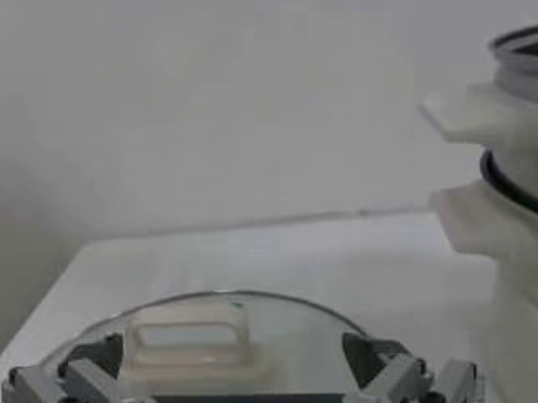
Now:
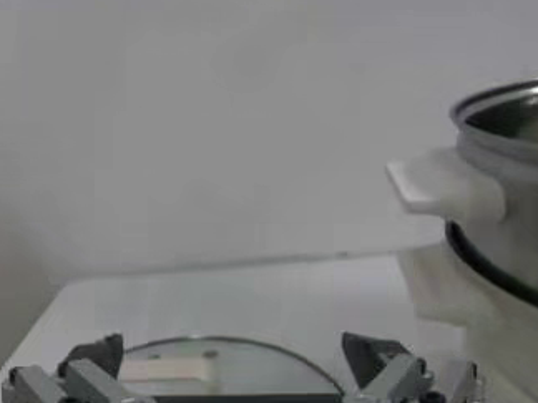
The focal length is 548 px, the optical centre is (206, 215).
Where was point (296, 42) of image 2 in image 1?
out of view
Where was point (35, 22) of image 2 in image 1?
out of view
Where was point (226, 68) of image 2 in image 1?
[246, 22]
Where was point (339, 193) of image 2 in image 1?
[360, 150]
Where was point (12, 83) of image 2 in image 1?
[28, 41]
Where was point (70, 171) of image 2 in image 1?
[88, 130]
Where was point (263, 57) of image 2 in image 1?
[283, 9]
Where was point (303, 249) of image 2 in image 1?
[322, 208]
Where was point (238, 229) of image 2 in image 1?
[257, 188]
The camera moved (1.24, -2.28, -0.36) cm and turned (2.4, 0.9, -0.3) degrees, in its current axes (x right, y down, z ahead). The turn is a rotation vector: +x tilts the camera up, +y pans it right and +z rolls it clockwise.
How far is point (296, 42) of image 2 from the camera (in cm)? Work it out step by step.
Same point in image 1: out of view, so can't triangulate
Depth ≈ 60.0 cm
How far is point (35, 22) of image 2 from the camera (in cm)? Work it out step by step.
Same point in image 1: out of view, so can't triangulate
Depth ≈ 62.0 cm
